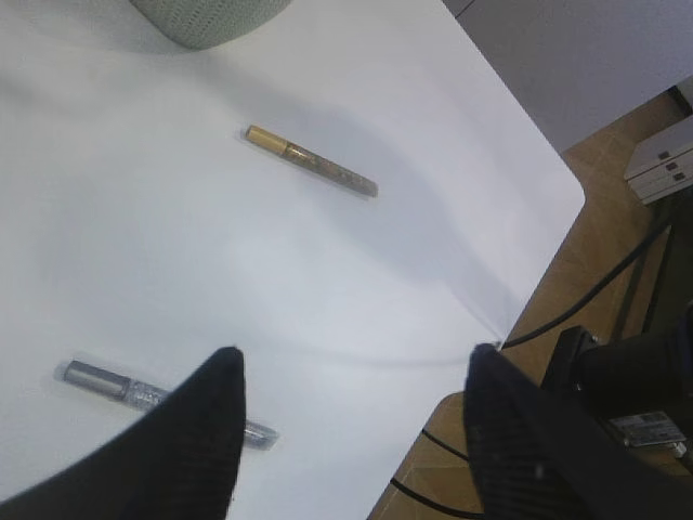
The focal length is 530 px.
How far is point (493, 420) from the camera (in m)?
0.10
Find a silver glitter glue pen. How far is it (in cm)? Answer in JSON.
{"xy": [120, 386], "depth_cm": 29.3}
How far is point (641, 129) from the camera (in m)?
3.01
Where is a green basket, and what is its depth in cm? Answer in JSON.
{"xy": [207, 16], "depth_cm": 38.9}
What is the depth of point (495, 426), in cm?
9.9
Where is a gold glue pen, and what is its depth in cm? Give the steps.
Location: (311, 161)
Edge pixels: (246, 131), (377, 193)
Apparent size = √((377 − 246)² + (193 − 131)²) = 145 px
Actual size ≈ 12.7 cm
Distance = focal length × actual size ÷ apparent size = 530 × 12.7 ÷ 145 = 46.4 cm
